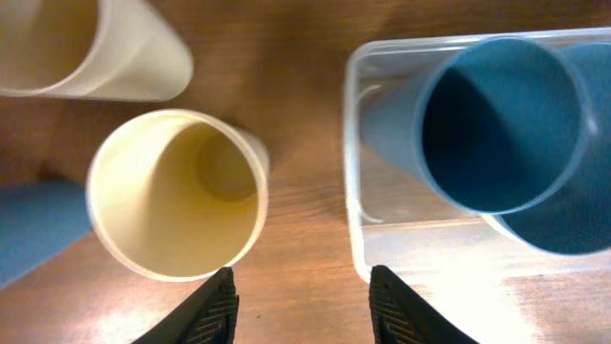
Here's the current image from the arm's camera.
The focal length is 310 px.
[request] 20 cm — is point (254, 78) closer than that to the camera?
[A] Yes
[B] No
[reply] [B] No
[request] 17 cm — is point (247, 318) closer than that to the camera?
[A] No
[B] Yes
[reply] [A] No
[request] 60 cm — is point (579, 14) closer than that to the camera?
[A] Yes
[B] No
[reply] [A] Yes
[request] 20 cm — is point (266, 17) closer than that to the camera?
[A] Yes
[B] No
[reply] [B] No
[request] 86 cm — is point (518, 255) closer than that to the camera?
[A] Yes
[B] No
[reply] [A] Yes
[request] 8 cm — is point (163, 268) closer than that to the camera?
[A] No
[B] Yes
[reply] [A] No
